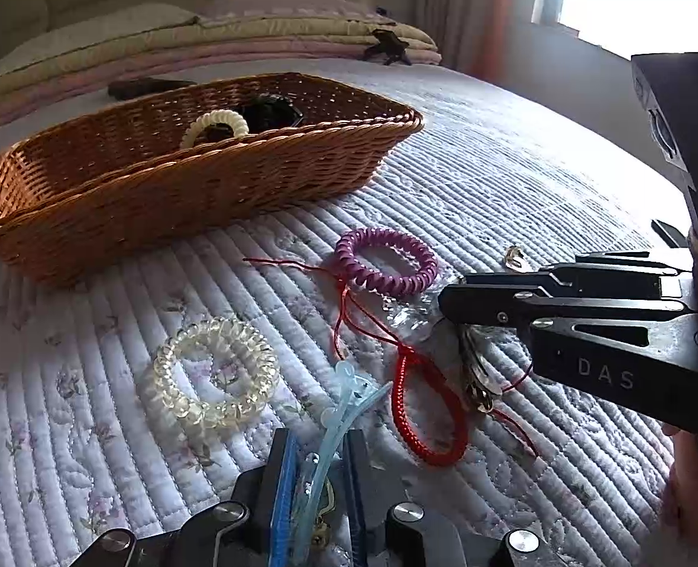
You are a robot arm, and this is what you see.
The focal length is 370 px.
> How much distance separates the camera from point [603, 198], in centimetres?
roughly 39.5 centimetres
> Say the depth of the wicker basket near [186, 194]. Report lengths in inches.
roughly 6.7 inches
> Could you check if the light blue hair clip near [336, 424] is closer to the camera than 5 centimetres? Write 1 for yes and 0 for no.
0
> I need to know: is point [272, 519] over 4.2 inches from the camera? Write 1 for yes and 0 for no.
0
